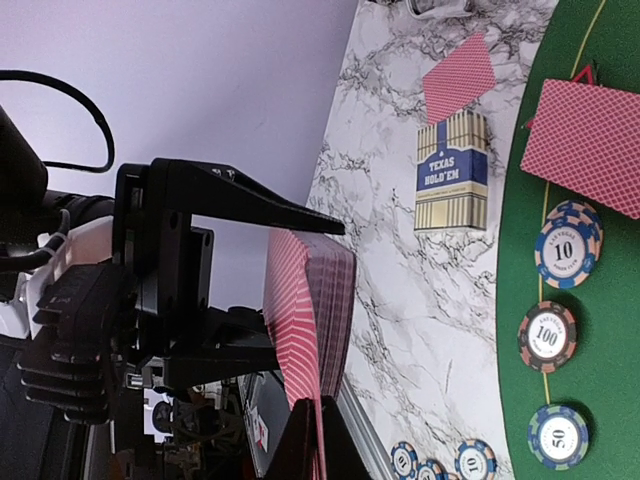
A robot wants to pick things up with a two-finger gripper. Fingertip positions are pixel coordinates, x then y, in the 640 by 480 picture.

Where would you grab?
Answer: [[533, 232], [620, 258]]

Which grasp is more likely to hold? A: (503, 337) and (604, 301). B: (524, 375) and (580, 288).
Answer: A

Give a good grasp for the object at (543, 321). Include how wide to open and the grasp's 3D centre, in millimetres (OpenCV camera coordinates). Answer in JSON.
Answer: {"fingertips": [[510, 336], [600, 333]], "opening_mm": 65, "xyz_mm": [140, 57, 162]}

